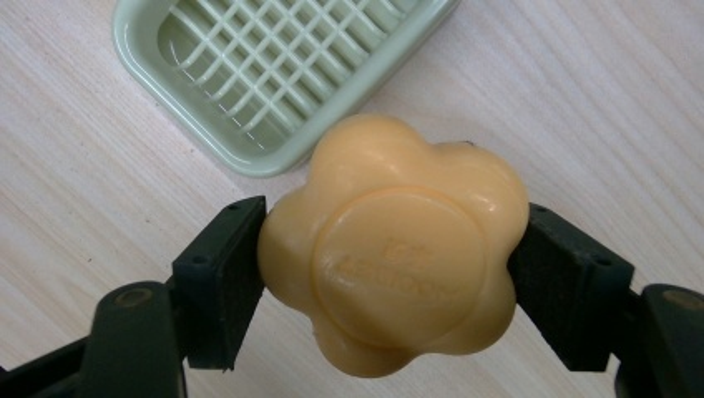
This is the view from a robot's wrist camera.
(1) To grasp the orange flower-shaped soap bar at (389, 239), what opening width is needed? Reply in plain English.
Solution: Just about 5.8 centimetres.
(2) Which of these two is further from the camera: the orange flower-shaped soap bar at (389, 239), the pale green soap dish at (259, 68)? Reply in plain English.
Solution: I think the pale green soap dish.
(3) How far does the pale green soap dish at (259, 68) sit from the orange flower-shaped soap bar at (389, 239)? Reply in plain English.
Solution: That's roughly 10.7 centimetres.
